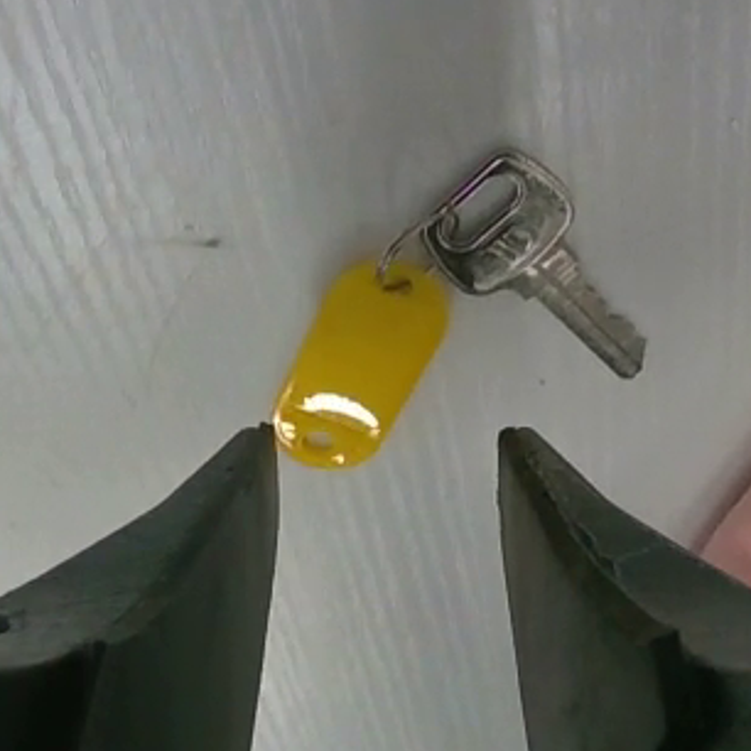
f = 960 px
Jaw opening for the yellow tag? 0.021 m.
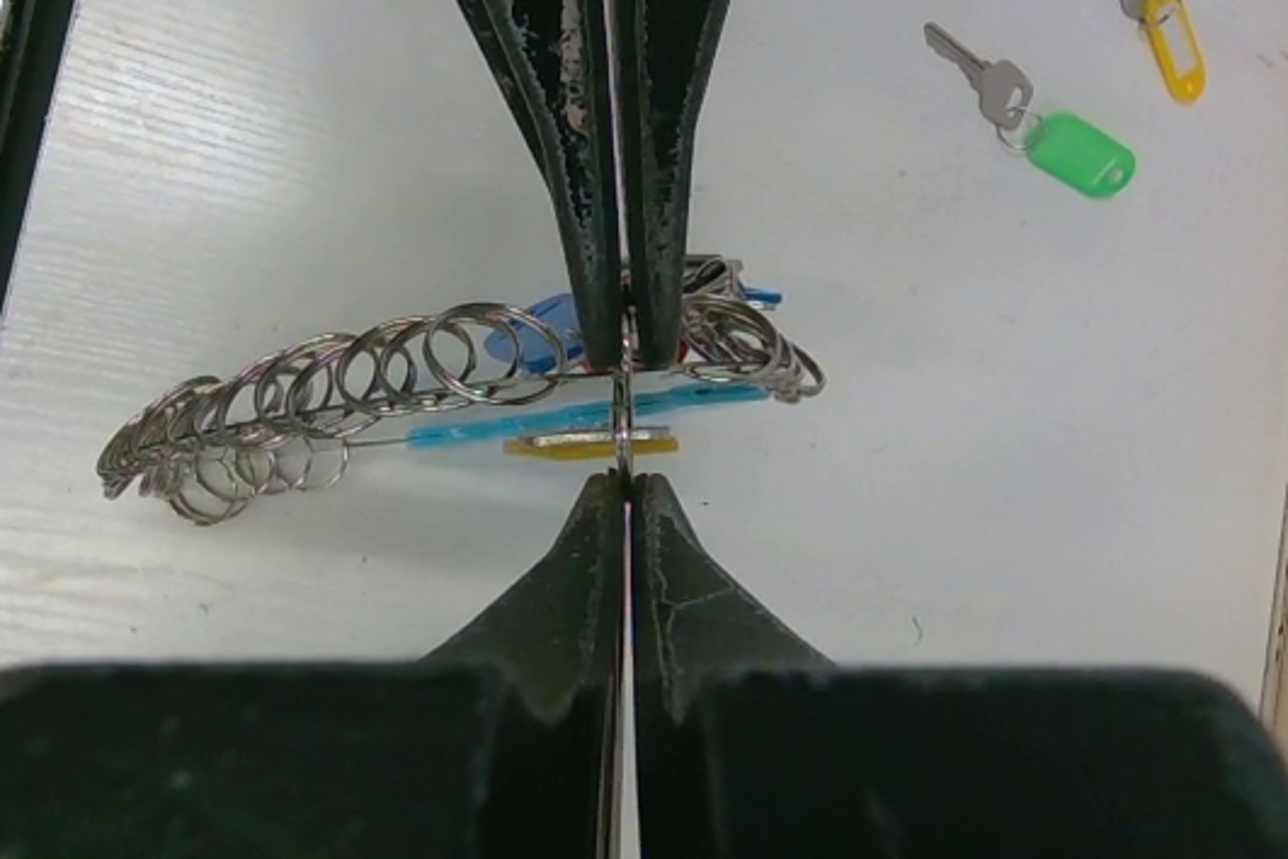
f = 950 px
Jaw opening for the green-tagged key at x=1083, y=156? 0.022 m.
